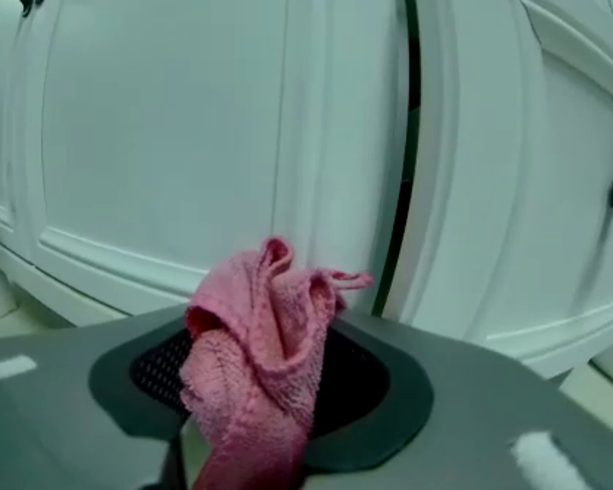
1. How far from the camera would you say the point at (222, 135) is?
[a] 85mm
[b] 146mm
[a] 85mm
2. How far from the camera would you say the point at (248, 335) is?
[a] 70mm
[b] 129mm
[a] 70mm
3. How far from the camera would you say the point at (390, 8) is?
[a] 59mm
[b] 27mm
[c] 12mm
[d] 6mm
[a] 59mm
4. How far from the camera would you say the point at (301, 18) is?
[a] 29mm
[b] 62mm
[b] 62mm
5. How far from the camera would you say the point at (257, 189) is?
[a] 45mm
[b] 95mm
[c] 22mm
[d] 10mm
[b] 95mm
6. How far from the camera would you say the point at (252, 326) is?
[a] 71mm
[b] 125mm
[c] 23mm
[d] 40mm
[a] 71mm
